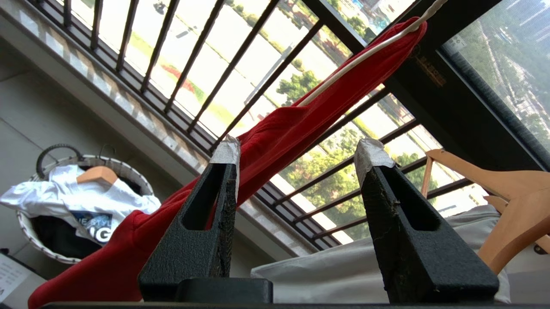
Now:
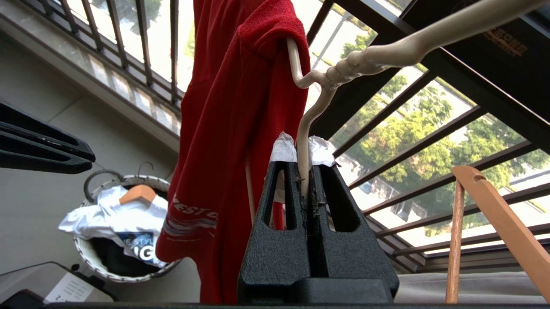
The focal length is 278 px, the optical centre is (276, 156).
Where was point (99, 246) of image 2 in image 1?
[45, 225]
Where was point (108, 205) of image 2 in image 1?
[64, 182]
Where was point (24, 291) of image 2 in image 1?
out of view
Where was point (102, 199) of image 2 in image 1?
[55, 176]
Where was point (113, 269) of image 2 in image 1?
[59, 250]
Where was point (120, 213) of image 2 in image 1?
[75, 192]
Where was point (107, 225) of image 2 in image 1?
[60, 202]
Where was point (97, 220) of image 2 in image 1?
[48, 197]
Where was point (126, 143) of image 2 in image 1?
[74, 128]
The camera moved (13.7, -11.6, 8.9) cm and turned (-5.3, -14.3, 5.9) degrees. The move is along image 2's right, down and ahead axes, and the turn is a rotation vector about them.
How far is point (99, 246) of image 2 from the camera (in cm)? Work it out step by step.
In image 1: (45, 225)
Lens distortion: small
With the camera's turn undone = (45, 225) rotated by (5.3, 14.3, -5.9) degrees = (152, 207)
Disparity in x = 152 − 99 = 53 px
Pixels from centre = 152 − 276 = -124 px
Depth = (focal length × move right − pixels from centre × move ahead) / disparity = (278 × 13.7 − (-124) × 8.9) / 53 = (3808.6 − (-1103.6)) / 53 = 4912.2 / 53 = 92.7 cm
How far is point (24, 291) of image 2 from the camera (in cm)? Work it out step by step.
In image 1: out of view, so can't triangulate
Depth by eye ≈ 88.2 cm
